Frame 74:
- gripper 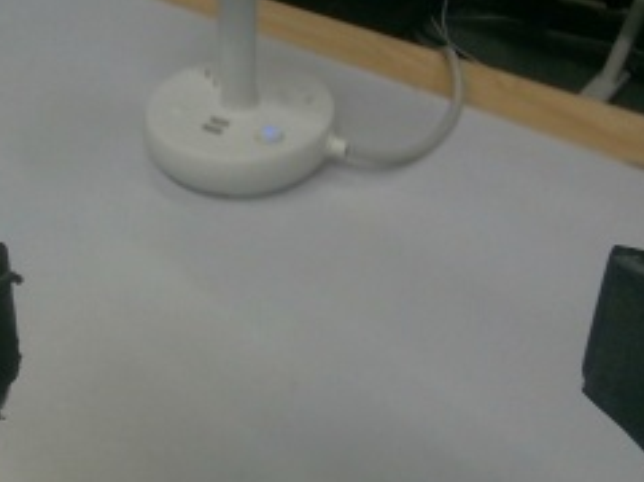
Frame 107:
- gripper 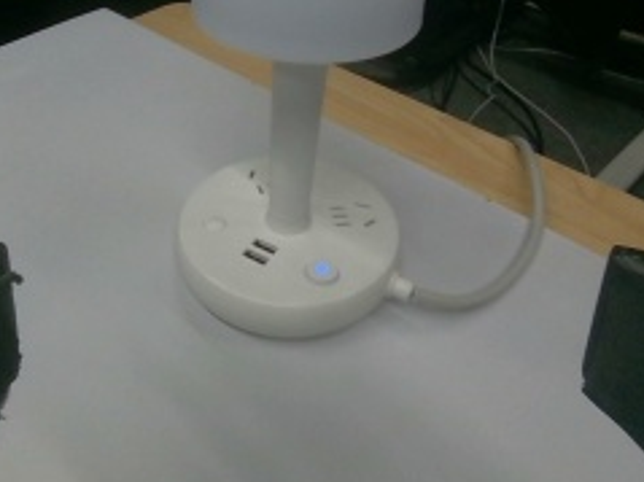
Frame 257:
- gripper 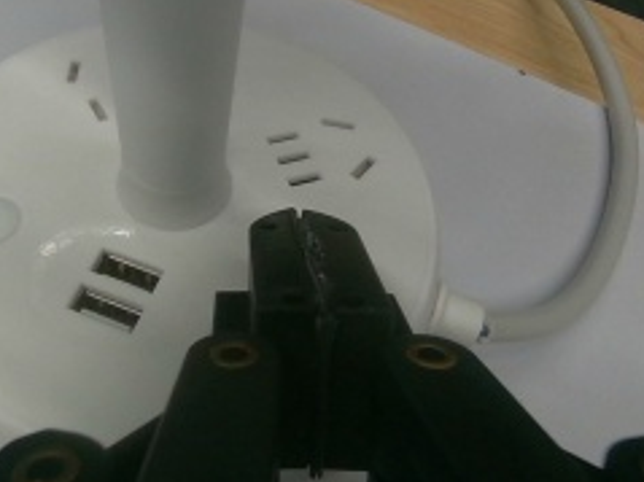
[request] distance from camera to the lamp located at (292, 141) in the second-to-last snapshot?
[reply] 26 cm.
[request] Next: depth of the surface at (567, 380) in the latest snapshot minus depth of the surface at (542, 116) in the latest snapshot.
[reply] -5 cm.
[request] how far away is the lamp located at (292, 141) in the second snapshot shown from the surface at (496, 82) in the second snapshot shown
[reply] 168 cm.
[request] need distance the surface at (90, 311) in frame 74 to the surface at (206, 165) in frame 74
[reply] 10 cm.
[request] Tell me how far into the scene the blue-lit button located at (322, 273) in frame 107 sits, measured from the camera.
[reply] 28 cm.
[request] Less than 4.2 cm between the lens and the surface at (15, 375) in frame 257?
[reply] No.
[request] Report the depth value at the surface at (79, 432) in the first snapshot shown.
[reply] 23 cm.
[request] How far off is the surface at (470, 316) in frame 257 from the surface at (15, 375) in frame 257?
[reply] 9 cm.
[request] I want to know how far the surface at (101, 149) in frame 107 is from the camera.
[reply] 38 cm.
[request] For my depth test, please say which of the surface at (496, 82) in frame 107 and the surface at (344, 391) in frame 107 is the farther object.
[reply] The surface at (496, 82) in frame 107.
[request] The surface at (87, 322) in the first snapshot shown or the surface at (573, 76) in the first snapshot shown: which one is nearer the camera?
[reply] The surface at (87, 322) in the first snapshot shown.
